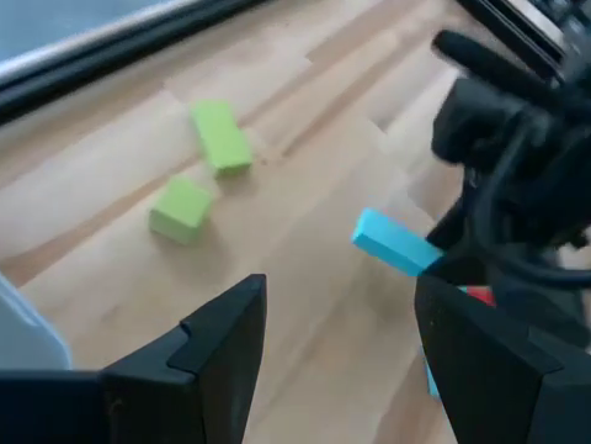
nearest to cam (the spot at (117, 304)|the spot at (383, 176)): the spot at (117, 304)
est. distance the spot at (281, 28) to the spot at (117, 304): 31 centimetres
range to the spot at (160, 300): 25 centimetres
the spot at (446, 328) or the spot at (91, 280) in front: the spot at (446, 328)
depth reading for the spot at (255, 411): 24 centimetres
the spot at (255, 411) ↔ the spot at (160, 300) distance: 9 centimetres
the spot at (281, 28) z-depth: 41 centimetres
